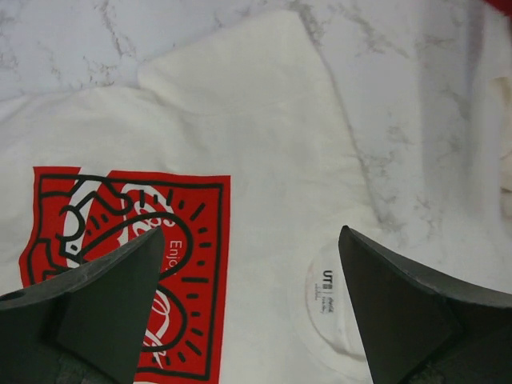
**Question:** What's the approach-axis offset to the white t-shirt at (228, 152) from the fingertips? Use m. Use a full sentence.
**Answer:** The approach depth from the fingertips to the white t-shirt at (228, 152) is about 0.211 m.

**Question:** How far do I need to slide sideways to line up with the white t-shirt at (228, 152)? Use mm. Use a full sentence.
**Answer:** The off-center distance of the white t-shirt at (228, 152) from the gripper centerline is 29 mm to the left.

